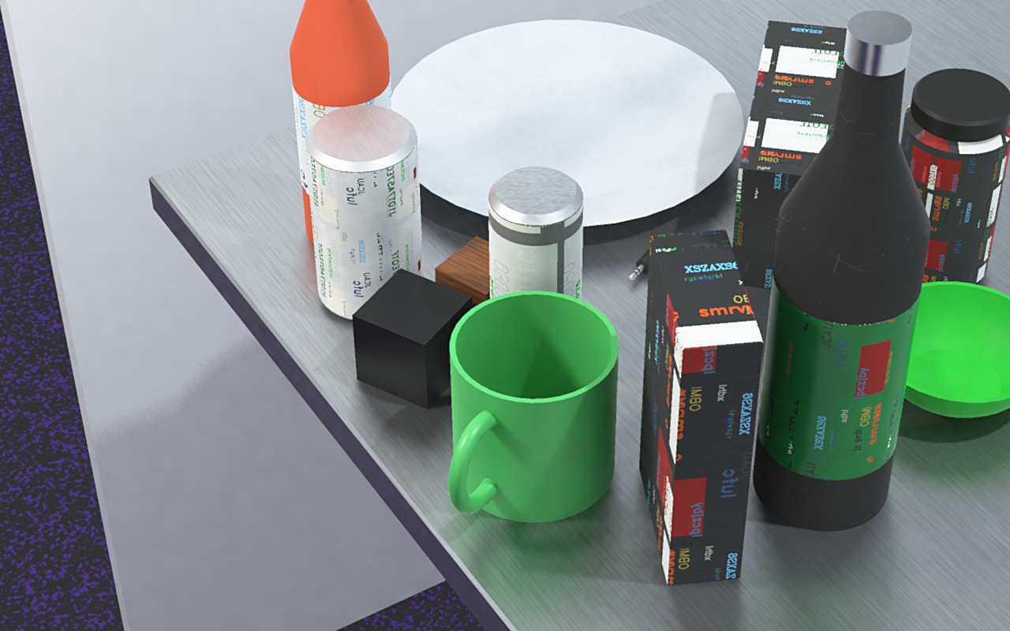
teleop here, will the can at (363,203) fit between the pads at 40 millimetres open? No
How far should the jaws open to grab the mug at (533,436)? 88 millimetres
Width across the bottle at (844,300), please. 74 millimetres
